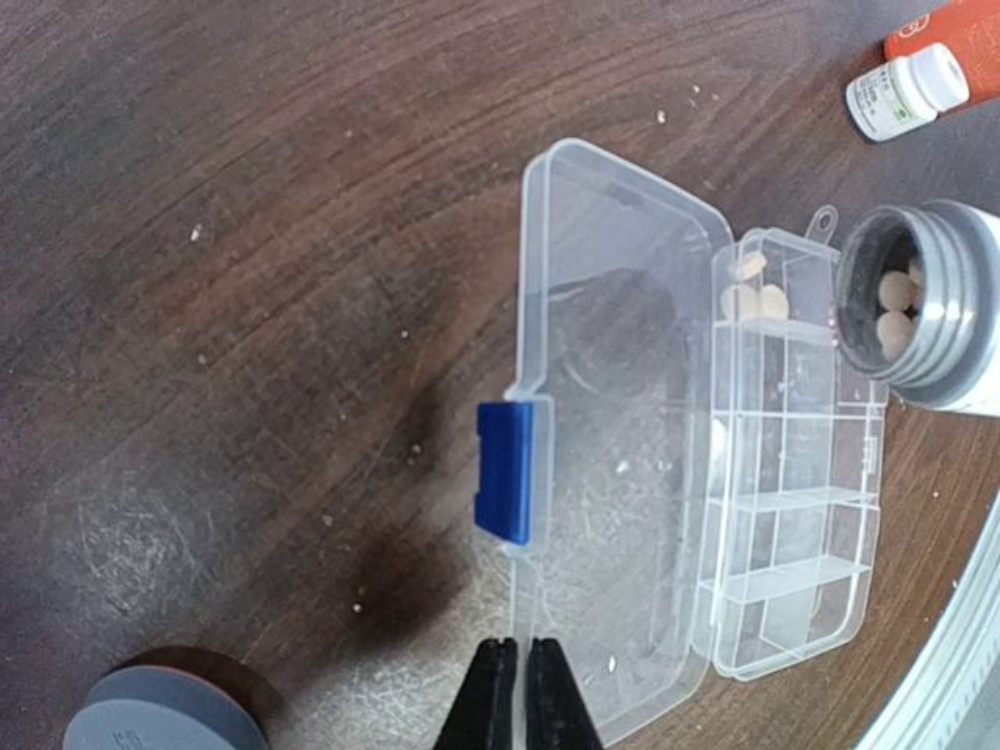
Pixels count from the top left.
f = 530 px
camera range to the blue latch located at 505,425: 0.091 meters
